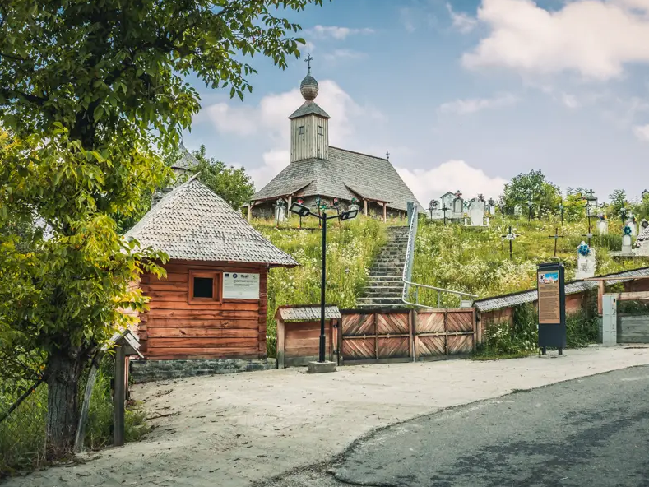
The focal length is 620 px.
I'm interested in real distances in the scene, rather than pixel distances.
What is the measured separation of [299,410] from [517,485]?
14.6 feet

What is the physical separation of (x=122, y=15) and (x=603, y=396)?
8.60m

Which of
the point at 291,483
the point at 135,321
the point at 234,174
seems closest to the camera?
the point at 291,483

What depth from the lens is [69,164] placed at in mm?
6596

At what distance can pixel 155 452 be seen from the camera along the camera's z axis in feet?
24.0

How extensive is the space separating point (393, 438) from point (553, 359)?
8.11m

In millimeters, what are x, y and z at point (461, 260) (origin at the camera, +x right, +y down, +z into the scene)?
(5522, 680, 25059)

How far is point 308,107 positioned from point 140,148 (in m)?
37.2

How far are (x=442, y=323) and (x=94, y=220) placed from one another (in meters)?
10.9

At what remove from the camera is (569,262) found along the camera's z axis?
78.1 feet

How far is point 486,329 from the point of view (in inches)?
649

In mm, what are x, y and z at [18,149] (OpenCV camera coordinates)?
(-3601, -1109, 7220)

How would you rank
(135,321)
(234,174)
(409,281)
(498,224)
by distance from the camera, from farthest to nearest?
(234,174) > (498,224) > (409,281) > (135,321)

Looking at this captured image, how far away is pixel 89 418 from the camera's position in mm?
8558

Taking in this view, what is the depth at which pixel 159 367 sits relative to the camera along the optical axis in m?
14.8

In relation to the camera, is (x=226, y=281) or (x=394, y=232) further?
(x=394, y=232)

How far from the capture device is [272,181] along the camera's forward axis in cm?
4328

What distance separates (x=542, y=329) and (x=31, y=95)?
1259 cm

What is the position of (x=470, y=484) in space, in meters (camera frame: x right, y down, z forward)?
(1.36, 2.24, 5.78)

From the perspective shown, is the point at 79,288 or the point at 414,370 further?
the point at 414,370

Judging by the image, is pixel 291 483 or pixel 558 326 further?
pixel 558 326

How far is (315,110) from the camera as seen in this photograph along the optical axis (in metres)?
43.8

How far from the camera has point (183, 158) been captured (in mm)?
44500
